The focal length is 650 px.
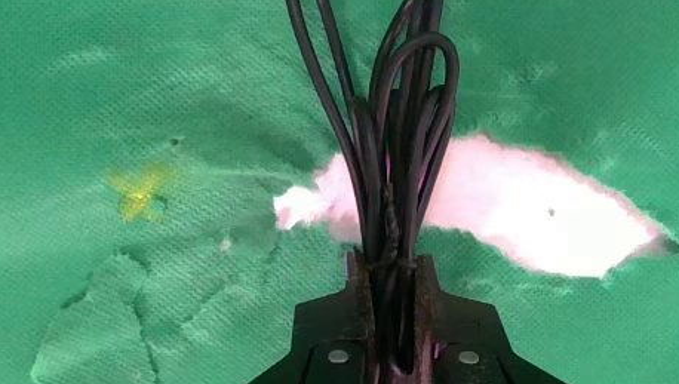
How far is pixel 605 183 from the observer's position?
17.0cm

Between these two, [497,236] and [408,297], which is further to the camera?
[497,236]

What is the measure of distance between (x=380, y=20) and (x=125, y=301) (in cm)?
9.5

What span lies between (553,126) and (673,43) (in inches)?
1.49

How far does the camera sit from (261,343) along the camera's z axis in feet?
0.546

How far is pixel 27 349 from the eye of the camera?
0.163 metres

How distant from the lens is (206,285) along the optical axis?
0.165m

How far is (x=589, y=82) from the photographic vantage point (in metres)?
0.168

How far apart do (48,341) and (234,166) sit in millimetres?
66

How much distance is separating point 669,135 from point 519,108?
4.1 centimetres

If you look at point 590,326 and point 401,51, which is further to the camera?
point 590,326

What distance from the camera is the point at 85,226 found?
0.162 m

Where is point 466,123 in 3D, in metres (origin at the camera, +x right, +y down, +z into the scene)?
(0.032, -0.017, 0.166)

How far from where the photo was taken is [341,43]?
6.31 inches

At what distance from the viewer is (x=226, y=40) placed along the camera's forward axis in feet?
0.534

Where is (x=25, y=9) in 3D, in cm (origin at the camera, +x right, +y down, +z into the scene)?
(-7.5, -4.3, 16.0)

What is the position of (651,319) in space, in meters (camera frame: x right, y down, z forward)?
(0.085, 0.035, 0.173)

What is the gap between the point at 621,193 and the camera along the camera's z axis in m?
0.170

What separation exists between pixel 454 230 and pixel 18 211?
0.361ft
